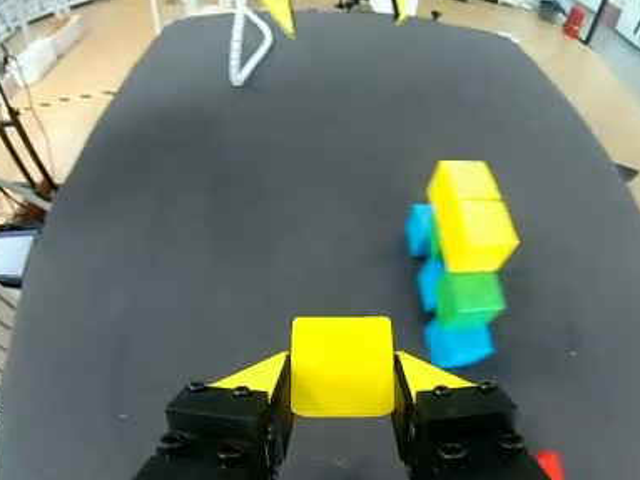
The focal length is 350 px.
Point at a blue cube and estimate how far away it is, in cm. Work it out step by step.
Pixel: (420, 228)
Edges: (421, 204), (421, 256)
Span in pixels = 256 − 204 = 52 px
True span ≈ 3.9 cm
Depth = focal length × true span ÷ span in pixels = 350 × 3.9 ÷ 52 = 26.2 cm
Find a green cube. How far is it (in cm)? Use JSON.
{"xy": [468, 298], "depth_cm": 18.7}
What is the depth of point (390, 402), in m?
0.092
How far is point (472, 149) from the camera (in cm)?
35.7
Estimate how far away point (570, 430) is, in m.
0.195
